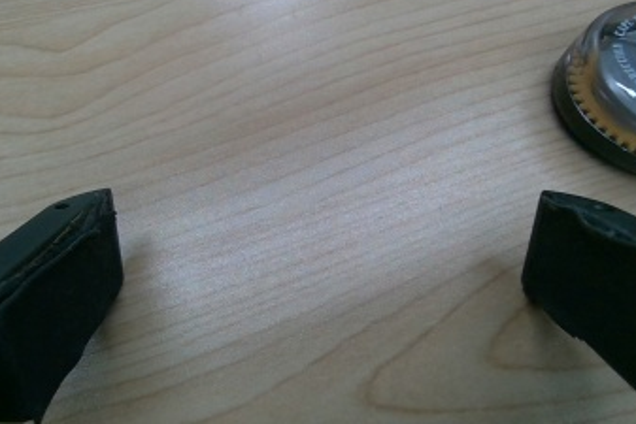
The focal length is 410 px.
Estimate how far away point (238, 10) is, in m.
0.131
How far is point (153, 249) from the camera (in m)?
0.099
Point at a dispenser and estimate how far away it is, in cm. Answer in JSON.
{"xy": [625, 93], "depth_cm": 10.0}
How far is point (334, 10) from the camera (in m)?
0.131
